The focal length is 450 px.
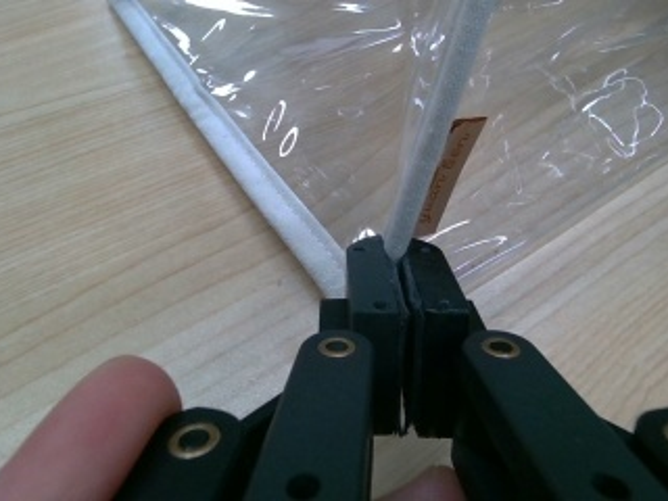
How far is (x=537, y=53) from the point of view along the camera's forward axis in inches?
7.33

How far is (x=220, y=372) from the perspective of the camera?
11.5cm

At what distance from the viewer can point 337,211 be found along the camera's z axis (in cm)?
14.0

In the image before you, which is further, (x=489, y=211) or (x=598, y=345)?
(x=489, y=211)

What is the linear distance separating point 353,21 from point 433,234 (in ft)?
0.390

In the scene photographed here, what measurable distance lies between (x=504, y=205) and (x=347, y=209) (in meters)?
0.050

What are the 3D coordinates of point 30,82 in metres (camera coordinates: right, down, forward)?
(-0.118, -0.065, 0.179)

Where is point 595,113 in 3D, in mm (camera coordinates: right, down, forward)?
(98, -51, 165)

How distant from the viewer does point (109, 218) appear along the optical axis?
0.467 feet

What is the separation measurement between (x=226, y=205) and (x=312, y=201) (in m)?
0.027

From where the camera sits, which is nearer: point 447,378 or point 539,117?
point 447,378

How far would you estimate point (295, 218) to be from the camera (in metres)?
0.130

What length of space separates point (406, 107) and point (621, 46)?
0.339 feet

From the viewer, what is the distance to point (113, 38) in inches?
7.64

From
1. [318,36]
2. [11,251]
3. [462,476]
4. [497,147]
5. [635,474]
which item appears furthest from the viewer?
[318,36]

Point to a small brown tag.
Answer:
(447, 174)

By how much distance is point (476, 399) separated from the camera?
0.064m

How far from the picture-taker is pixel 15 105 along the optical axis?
0.172 meters
